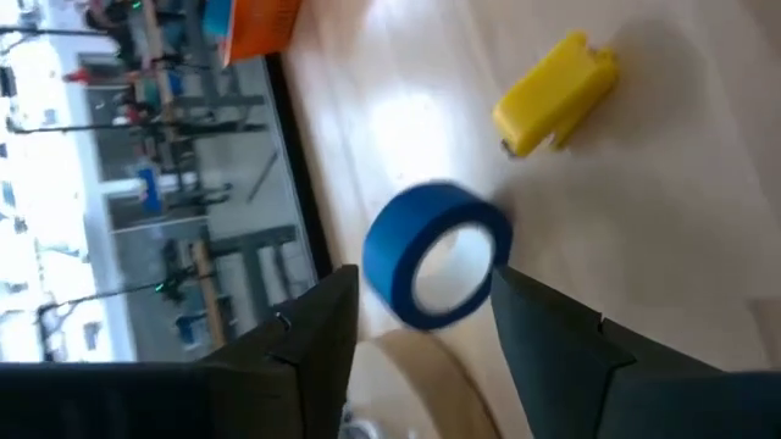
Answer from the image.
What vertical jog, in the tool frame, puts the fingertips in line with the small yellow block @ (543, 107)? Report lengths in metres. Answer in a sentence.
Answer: Go 0.047 m up.
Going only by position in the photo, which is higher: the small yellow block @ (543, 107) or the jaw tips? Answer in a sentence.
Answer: The small yellow block @ (543, 107) is higher in the photo.
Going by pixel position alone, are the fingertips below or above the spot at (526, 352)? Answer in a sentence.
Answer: The fingertips appear above the spot at (526, 352) in the camera image.
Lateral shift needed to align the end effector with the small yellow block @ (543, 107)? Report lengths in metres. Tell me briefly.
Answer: Should be 0.037 m right.
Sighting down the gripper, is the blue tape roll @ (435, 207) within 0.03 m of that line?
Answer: Yes.
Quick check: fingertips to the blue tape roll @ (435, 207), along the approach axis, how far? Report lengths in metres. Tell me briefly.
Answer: 0.045 m from the fingertips.
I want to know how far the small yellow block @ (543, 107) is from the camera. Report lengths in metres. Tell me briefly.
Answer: About 0.124 m from the camera.
